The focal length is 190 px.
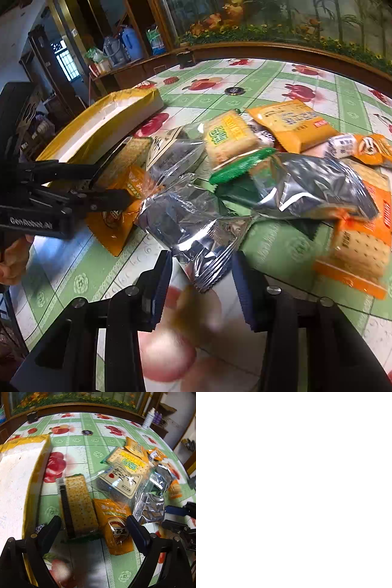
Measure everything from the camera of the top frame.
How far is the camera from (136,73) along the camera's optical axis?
4.085 ft

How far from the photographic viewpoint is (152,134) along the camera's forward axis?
0.860ft

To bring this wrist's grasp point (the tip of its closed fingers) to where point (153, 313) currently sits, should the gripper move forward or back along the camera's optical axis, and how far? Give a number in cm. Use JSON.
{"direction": "back", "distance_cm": 6.0}

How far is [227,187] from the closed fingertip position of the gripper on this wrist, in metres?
0.062

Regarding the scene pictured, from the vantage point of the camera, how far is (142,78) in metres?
1.285

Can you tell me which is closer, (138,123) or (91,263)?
(91,263)

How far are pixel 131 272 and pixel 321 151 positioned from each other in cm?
22.7

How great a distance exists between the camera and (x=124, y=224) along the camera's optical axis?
6.14 inches

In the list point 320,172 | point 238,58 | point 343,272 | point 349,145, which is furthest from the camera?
point 238,58

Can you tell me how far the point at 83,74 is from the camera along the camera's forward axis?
62.66 inches

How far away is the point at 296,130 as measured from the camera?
16.1 cm

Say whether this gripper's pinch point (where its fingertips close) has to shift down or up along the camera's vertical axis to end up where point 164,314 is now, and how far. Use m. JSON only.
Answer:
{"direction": "down", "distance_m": 0.041}

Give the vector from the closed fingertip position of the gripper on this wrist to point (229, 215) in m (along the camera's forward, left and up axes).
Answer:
(0.004, -0.020, 0.030)

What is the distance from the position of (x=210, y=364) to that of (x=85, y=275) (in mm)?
138

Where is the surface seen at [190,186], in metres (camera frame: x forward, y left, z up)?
(0.138, 0.004, 0.008)

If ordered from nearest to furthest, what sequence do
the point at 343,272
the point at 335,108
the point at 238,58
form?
the point at 343,272 → the point at 335,108 → the point at 238,58

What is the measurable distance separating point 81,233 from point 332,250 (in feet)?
0.795

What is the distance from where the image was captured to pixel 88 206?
12.2 centimetres

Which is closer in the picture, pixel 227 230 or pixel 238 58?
pixel 227 230

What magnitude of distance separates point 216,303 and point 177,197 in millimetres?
80

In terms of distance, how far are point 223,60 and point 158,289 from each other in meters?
0.629

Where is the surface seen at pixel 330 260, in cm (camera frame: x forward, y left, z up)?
(10.0, -9.5, -4.4)

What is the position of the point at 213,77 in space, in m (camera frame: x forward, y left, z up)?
(0.376, -0.040, 0.284)

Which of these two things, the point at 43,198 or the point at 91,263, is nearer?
the point at 43,198

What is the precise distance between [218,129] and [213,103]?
128 millimetres

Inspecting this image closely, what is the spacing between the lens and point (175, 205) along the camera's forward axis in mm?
133

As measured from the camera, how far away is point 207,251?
120 millimetres
